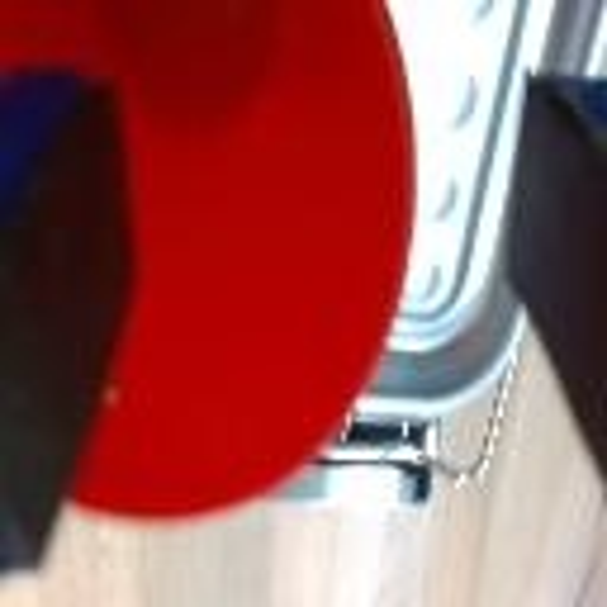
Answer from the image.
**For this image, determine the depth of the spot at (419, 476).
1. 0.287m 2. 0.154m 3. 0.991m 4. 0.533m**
1

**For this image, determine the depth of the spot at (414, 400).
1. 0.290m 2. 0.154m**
1

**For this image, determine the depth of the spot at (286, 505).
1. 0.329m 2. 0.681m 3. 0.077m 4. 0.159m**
1

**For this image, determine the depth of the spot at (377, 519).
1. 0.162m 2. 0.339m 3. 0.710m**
2

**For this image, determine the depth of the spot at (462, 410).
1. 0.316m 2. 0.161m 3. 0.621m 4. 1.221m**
1

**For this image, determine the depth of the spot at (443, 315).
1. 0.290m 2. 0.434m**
1

